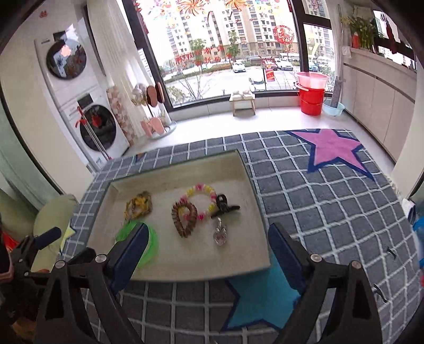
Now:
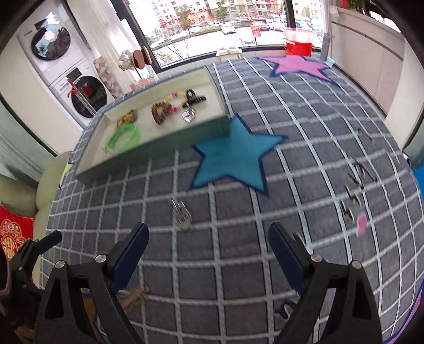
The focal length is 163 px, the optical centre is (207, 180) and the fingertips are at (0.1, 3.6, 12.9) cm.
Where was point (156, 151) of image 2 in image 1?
[181, 281]
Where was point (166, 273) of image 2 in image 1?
out of view
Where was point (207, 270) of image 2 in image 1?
out of view
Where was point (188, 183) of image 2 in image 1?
[222, 326]
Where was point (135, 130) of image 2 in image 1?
[151, 236]
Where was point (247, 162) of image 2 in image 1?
[284, 311]
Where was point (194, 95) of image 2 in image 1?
[226, 204]
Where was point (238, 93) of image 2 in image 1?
[276, 198]
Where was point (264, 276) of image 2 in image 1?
out of view
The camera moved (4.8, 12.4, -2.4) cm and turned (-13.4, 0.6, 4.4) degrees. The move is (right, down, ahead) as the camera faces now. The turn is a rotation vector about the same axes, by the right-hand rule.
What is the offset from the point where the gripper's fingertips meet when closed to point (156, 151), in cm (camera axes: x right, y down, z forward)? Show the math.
In image 1: (181, 281)
Lens distortion: too large to triangulate
Depth ≈ 21.7 cm
Right of the camera ≈ -7.1 cm
Down from the camera ≈ -4.0 cm
From the fingertips = (right, down, depth) - fingertips = (-7.1, -4.0, 21.7) - (0.1, 3.6, 12.9) = (-7.2, -7.6, 8.8) cm
Between the fingers? no
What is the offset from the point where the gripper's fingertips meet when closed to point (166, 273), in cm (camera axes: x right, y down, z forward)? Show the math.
In image 1: out of view, so can't triangulate
Depth ≈ 14.1 cm
Right of the camera ≈ -4.1 cm
Down from the camera ≈ 9.3 cm
From the fingertips = (right, down, depth) - fingertips = (-4.1, 9.3, 14.1) - (0.1, 3.6, 12.9) = (-4.2, 5.7, 1.2) cm
Between the fingers? no
